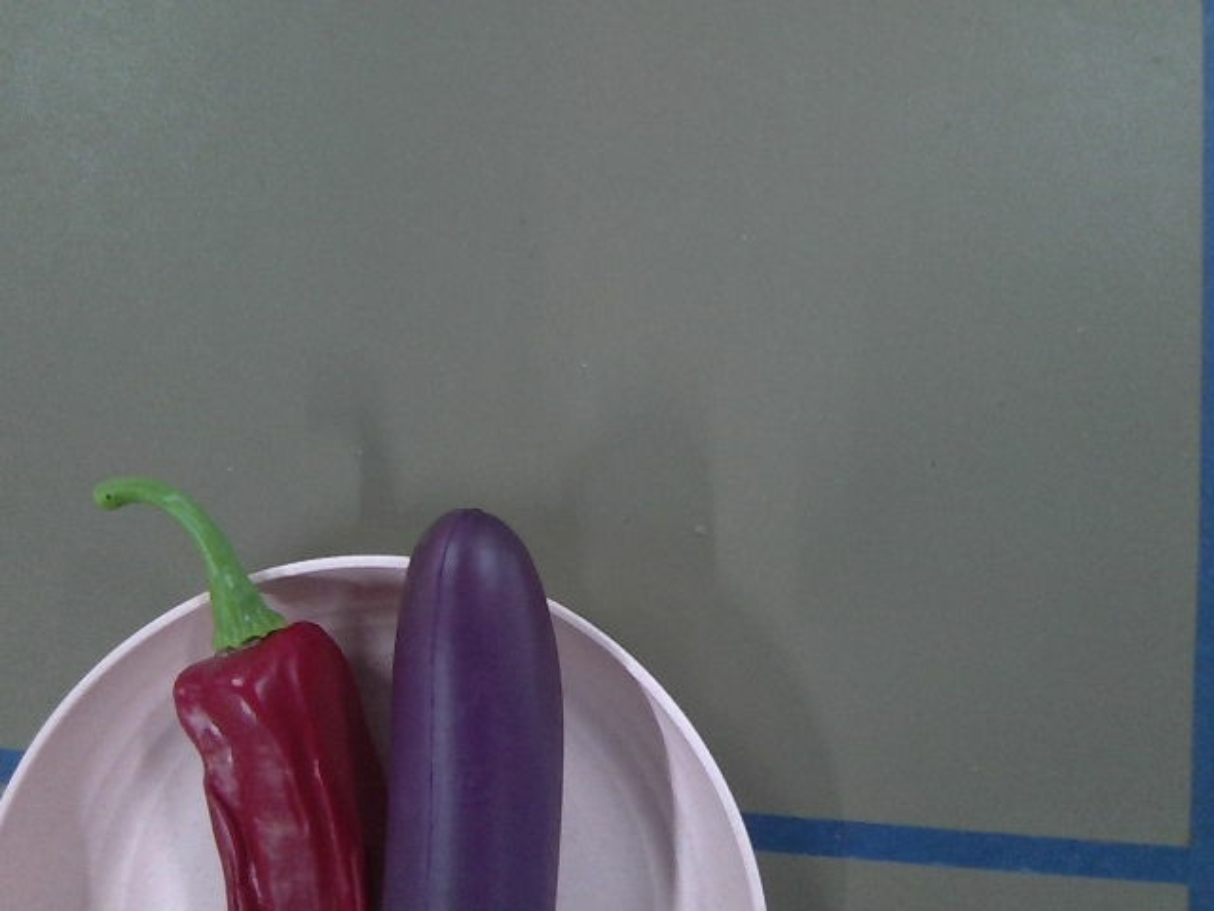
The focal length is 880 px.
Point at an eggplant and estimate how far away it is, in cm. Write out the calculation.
Pixel: (478, 722)
Endpoints: (391, 708), (562, 714)
Size in pixels = sqrt((562 - 391)**2 + (714 - 708)**2) = 171 px
Real size ~ 3.9 cm
Distance = focal length * real size / size in pixels = 880 * 3.9 / 171 = 20.1 cm
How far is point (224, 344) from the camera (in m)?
0.260
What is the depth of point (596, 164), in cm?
26.0
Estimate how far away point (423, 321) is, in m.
0.258
